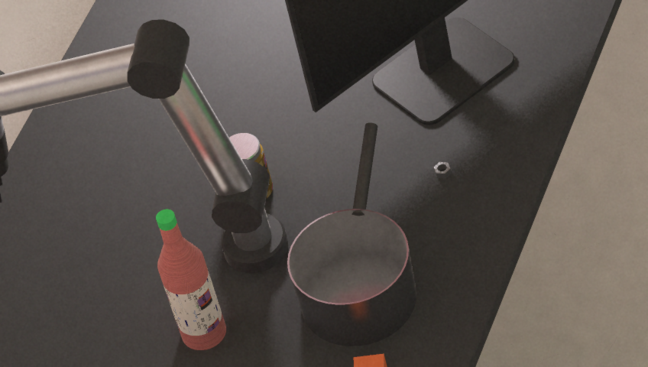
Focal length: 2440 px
| distance from camera to the pot at <354, 268> | 409cm |
| the spot at pixel <487, 232> range from camera | 410cm |
| estimated 3D distance, the bottle at <189, 287> to the monitor at <381, 33> | 59cm |
| viewer distance to the spot at pixel <445, 20> | 429cm |
| the bottle at <189, 287> observed depth | 392cm |
| depth of the nut at <442, 167> | 420cm |
| the monitor at <381, 33> distance from viewpoint | 418cm |
